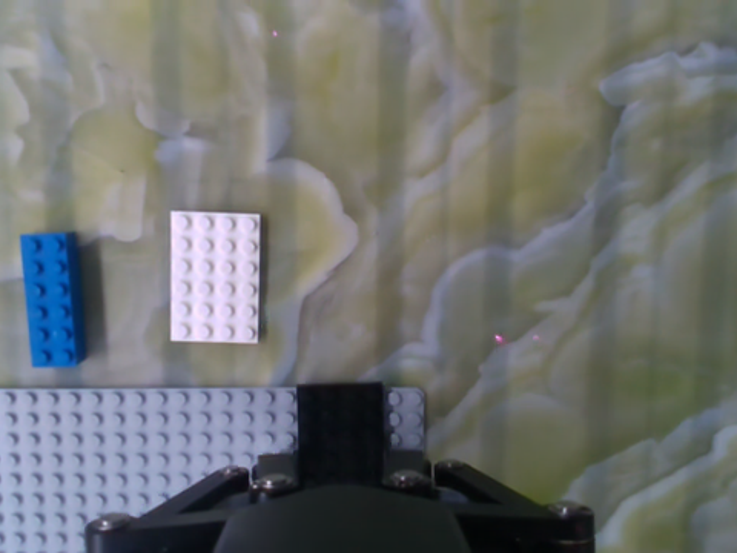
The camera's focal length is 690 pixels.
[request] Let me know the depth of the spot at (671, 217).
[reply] 25.6 cm
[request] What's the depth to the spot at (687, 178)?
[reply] 25.4 cm
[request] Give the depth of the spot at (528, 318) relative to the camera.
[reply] 26.0 cm
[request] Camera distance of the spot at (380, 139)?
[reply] 24.9 cm
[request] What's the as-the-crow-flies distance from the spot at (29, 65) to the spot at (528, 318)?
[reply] 20.0 cm
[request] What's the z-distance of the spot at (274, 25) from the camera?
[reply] 24.2 cm
